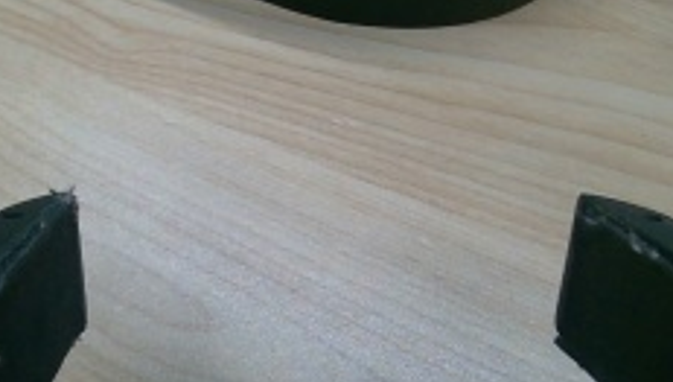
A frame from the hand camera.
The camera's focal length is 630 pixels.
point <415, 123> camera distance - 0.162 metres
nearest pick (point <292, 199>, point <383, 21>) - point <292, 199>
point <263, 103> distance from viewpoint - 0.158 metres
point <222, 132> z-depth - 0.151 metres
